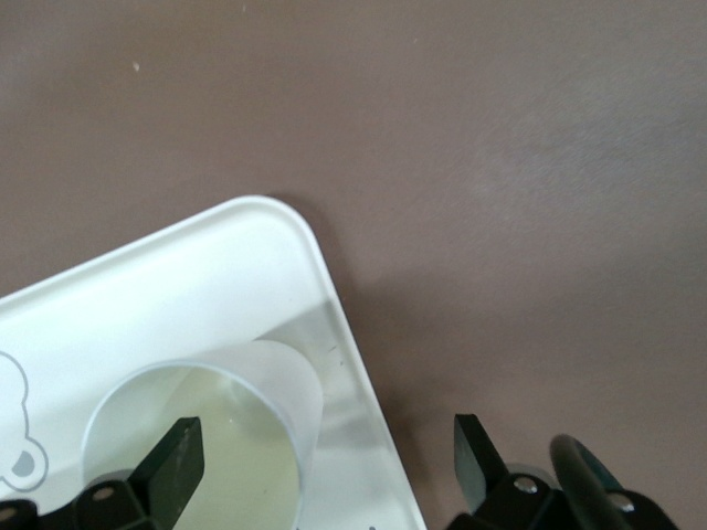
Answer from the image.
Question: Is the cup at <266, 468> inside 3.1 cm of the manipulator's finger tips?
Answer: nope

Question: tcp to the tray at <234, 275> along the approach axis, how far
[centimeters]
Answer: 5.8 cm

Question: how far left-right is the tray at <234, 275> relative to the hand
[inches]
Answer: 2.0 in to the left

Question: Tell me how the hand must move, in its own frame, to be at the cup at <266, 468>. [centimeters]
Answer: 3.1 cm to the left, 3.9 cm down, 3.2 cm forward

